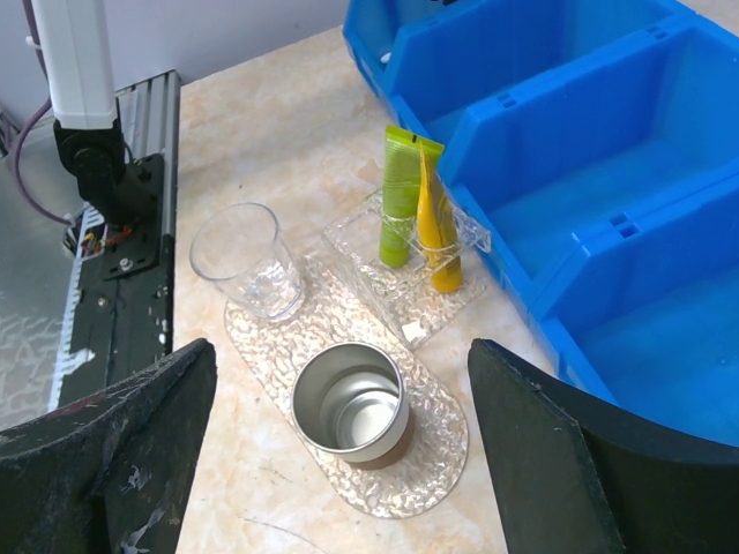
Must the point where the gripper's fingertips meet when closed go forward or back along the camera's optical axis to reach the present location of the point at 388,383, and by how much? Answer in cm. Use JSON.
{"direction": "forward", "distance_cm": 23.2}

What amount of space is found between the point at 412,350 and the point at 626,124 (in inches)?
11.27

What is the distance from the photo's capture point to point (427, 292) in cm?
45.7

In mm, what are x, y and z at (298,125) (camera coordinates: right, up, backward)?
(-92, 196, -643)

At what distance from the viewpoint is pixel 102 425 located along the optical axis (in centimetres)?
8.2

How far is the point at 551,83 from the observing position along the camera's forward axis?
0.406 metres

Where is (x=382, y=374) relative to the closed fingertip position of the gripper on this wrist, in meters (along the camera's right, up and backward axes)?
(0.017, -0.051, -0.225)

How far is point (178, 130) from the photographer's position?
707mm

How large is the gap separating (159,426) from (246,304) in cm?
34.9

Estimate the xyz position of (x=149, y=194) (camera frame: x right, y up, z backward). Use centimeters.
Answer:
(-27.2, 10.2, -60.9)

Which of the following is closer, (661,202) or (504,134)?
(661,202)

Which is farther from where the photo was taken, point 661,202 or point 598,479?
point 661,202

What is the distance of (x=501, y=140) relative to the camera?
1.393ft

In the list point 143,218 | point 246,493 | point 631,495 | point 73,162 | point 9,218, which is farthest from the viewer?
point 9,218

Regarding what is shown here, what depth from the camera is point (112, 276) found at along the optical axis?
56.2cm

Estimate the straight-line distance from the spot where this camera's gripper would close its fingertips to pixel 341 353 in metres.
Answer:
0.213

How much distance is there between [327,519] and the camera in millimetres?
373

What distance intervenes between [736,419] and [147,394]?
0.390m

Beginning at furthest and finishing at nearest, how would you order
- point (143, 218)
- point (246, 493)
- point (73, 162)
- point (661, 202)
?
point (143, 218) > point (73, 162) > point (246, 493) > point (661, 202)

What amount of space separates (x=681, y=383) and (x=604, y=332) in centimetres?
6.2

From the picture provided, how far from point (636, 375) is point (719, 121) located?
228 mm

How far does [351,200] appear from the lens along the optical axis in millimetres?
548

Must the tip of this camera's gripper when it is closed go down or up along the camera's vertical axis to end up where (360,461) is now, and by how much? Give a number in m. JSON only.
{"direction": "down", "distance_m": 0.106}

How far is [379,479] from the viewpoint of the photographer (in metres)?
0.379

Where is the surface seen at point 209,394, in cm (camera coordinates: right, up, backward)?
(-4.6, -3.3, -14.1)

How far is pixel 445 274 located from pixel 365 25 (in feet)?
1.176

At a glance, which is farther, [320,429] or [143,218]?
[143,218]
